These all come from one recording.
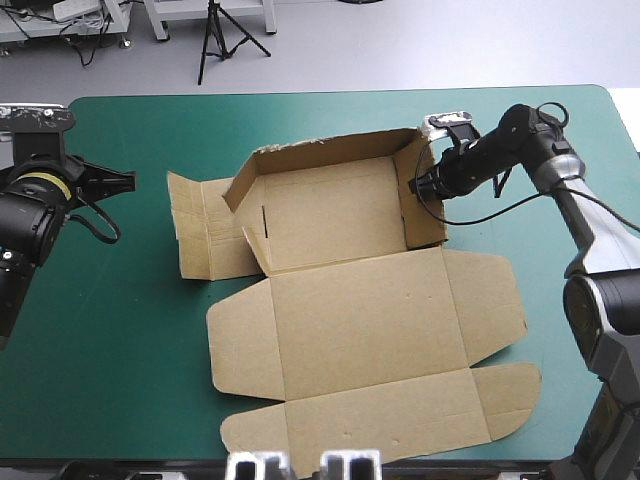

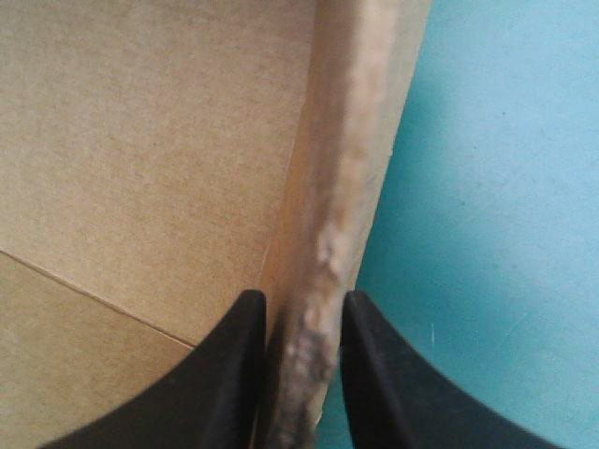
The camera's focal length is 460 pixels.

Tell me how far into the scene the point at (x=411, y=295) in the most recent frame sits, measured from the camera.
It's 203 millimetres away.
